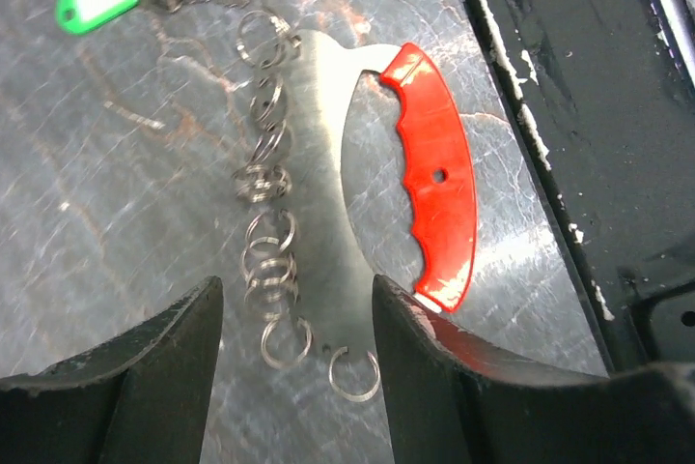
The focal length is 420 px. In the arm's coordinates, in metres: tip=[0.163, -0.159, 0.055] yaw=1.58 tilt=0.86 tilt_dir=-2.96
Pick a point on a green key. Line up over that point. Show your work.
Green key: pixel (74, 18)
Going straight down, the gripper lands at: (316, 269)
Offset right in the image ~ -0.119 m
Offset up in the image ~ 0.123 m
Image right, in the arm's axes = (cos(yaw), sin(yaw)) = (cos(1.58), sin(1.58)) = (-0.009, 1.000)
Image up, in the arm's axes = (-sin(yaw), cos(yaw)) = (-1.000, -0.009)
Move = offset right * image right + offset up * image up = -0.119 * (-0.009, 1.000) + 0.123 * (-1.000, -0.009) = (-0.122, -0.120) m
New position = tip + move = (0.163, -0.159) + (-0.122, -0.120) = (0.041, -0.279) m
Distance to move = sqrt((-0.122)**2 + (-0.120)**2) = 0.171 m
Lined up before moving (within 0.02 m)? 0.171 >= 0.02, so no
